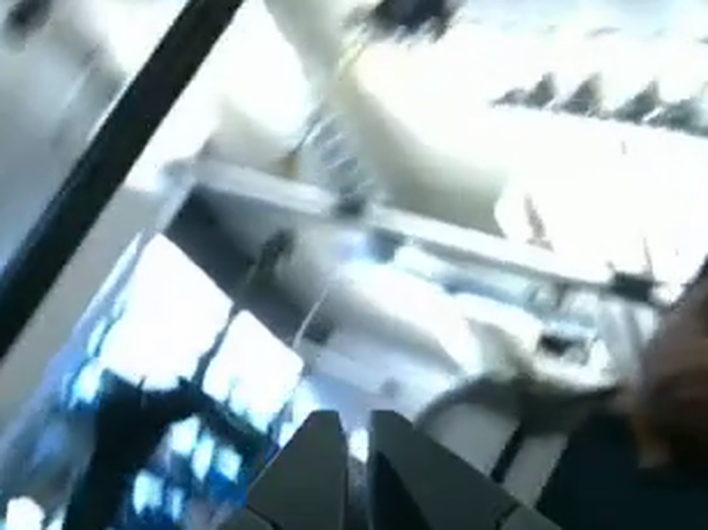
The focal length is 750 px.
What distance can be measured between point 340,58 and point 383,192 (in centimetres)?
78.0

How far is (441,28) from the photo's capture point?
295.7 cm

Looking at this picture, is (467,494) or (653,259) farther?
(653,259)

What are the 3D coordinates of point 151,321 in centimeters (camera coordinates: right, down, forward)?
(-114.4, 31.8, 411.3)

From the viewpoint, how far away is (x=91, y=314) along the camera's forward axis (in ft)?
12.999

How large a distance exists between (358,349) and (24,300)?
4070mm

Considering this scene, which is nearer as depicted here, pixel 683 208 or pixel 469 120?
pixel 683 208

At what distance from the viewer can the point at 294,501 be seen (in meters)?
0.079

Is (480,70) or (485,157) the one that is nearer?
(480,70)

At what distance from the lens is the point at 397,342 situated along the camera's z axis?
15.489 ft

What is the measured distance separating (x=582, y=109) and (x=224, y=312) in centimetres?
241.7

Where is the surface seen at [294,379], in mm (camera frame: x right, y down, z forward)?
(-381, 716, 4632)

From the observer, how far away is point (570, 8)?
8.466ft

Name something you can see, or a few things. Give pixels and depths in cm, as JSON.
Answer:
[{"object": "person", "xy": [699, 404], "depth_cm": 68.0}]

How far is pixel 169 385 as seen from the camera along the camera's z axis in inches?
162.70

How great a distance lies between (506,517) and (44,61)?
4.313 m

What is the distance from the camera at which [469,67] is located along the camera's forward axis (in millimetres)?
3314

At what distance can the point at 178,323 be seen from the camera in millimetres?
4215
